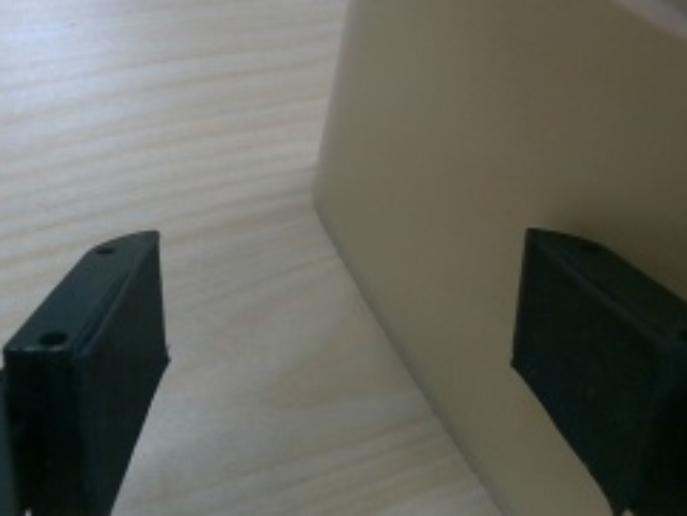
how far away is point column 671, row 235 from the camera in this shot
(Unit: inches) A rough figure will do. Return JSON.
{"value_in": 3}
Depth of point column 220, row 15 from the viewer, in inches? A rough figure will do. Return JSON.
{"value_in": 9}
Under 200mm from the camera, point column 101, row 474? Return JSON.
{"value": true}
